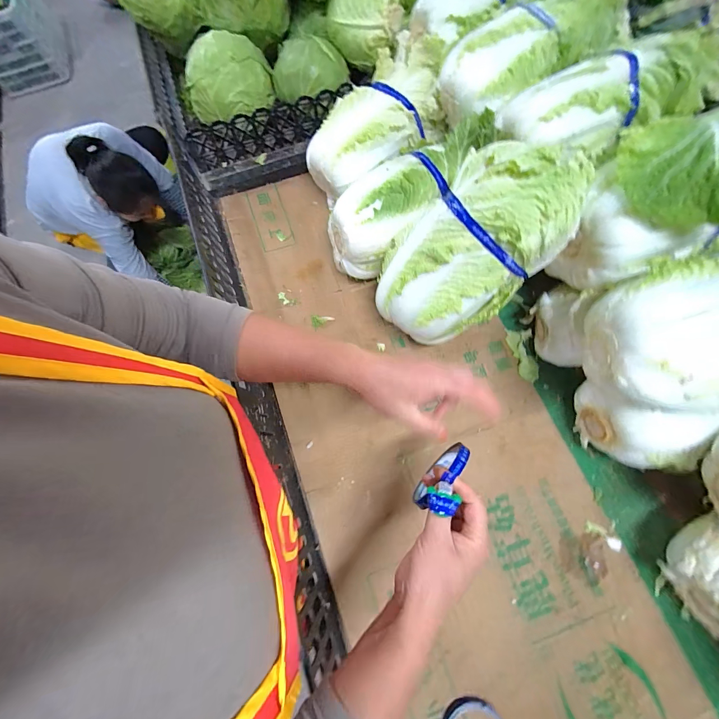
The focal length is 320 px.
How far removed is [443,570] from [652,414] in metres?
0.343

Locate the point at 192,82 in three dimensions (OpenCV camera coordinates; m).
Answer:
(-0.335, -0.556, 0.641)

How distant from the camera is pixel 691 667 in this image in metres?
0.443

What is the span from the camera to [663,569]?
1.420 ft

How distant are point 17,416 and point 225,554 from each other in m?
0.123

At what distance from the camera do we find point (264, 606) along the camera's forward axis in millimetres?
192

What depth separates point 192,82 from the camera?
64.0 cm

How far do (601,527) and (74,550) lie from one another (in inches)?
25.06

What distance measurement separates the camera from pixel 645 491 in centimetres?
51.3

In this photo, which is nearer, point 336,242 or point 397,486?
point 397,486

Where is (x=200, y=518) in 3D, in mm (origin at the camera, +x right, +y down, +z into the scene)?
(-91, 92, 184)

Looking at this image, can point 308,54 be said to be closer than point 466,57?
No

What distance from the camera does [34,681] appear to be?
0.115m

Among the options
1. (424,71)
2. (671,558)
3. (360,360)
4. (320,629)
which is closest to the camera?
(360,360)

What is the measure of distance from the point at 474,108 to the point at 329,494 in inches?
26.22

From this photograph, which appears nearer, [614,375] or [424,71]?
[614,375]

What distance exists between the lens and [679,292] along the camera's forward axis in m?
0.327

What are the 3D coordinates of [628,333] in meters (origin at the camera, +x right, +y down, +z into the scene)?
(0.292, -0.028, 0.347)

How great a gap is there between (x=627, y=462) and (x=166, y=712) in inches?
22.51

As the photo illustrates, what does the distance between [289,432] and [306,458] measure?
53 mm

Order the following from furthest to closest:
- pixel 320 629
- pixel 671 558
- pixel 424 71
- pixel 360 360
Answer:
pixel 424 71 → pixel 671 558 → pixel 320 629 → pixel 360 360

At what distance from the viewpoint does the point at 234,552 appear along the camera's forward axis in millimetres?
191

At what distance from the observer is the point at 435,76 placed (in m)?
0.561
